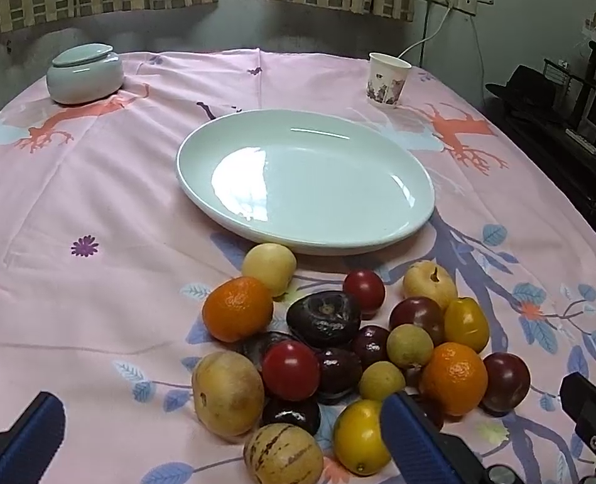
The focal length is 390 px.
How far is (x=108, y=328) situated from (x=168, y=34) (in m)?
1.200

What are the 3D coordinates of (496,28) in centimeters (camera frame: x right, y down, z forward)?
(81.7, -83.8, 120.3)

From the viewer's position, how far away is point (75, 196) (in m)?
0.347

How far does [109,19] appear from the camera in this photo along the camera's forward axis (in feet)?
3.389

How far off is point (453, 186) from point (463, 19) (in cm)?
115.9

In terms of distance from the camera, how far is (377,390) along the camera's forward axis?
20.7 cm

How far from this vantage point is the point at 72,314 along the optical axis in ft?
0.783

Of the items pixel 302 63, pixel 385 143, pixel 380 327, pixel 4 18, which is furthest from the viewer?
pixel 4 18

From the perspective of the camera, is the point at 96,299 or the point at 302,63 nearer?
the point at 96,299

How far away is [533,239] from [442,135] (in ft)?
0.755

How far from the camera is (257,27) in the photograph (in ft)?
3.791

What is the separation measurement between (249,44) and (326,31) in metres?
0.270

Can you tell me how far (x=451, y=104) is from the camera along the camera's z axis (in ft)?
2.201

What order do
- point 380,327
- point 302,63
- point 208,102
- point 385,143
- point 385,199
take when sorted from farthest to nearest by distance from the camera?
point 302,63, point 208,102, point 385,143, point 385,199, point 380,327

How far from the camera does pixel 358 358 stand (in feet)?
0.720

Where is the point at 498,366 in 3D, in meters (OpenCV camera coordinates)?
(0.137, 0.076, 0.223)

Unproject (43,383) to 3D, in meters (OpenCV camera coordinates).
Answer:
(-0.158, 0.088, 0.193)

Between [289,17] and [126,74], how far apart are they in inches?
28.53

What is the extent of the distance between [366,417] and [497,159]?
18.87 inches

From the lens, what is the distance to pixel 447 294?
27.4 centimetres

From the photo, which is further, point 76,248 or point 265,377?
point 76,248

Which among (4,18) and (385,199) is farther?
(4,18)

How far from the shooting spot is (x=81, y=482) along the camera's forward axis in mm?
148
